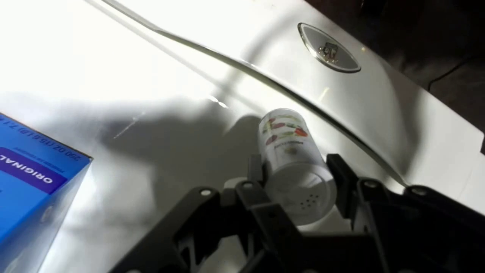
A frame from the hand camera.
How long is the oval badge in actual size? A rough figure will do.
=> Approximately 10 cm.
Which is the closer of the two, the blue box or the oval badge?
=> Going with the blue box.
